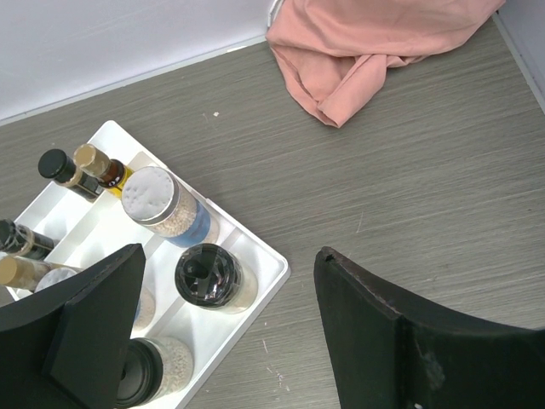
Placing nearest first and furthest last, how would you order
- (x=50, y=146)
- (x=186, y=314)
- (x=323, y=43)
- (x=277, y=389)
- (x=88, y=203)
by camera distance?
(x=277, y=389)
(x=186, y=314)
(x=323, y=43)
(x=88, y=203)
(x=50, y=146)

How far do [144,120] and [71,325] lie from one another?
530 millimetres

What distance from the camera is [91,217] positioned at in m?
0.502

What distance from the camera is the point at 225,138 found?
0.529 metres

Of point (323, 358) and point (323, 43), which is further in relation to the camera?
point (323, 43)

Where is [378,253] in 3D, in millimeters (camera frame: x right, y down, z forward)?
(123, 57, 445)

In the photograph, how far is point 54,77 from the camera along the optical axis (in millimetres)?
579

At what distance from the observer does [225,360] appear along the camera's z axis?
43.0cm

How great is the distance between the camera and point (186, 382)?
0.412 m

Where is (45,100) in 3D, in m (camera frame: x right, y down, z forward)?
(-0.407, -0.186, 0.620)

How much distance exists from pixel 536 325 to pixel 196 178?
1.388ft

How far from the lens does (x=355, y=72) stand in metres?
0.472

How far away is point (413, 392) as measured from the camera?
70 millimetres

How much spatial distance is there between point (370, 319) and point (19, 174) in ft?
2.156

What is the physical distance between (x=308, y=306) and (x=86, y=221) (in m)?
0.326

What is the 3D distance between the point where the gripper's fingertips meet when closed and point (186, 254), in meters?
0.225

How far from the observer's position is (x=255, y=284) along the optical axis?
44.1 centimetres

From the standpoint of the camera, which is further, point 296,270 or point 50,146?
point 50,146

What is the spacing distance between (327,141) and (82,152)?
304mm

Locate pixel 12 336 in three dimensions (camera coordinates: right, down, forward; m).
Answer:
(-0.046, 0.023, 0.059)

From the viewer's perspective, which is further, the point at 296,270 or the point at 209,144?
the point at 209,144

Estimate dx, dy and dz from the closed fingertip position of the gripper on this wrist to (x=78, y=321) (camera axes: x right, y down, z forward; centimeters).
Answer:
(-2.9, 0.9, -6.3)

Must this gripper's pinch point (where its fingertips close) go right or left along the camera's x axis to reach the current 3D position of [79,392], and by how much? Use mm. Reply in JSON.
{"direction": "left", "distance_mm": 29}

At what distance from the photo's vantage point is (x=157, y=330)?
0.448 meters

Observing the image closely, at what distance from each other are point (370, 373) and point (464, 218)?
404 millimetres

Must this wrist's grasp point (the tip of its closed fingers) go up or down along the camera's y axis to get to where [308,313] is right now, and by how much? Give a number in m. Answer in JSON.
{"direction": "down", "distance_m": 0.107}

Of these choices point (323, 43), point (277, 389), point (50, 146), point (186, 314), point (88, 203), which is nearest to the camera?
point (277, 389)
